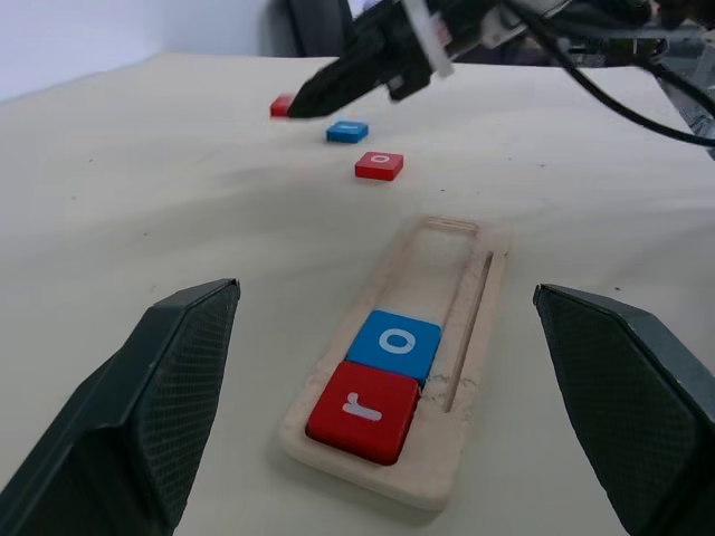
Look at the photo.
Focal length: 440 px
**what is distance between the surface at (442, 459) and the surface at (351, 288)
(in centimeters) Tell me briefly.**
Looks like 10.6 cm.

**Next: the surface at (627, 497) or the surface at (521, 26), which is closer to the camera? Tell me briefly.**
The nearer one is the surface at (627, 497).

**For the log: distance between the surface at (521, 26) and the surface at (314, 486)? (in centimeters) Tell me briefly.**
It's about 24.5 cm.

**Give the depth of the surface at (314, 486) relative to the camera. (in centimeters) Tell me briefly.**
Maybe 14.0 cm.

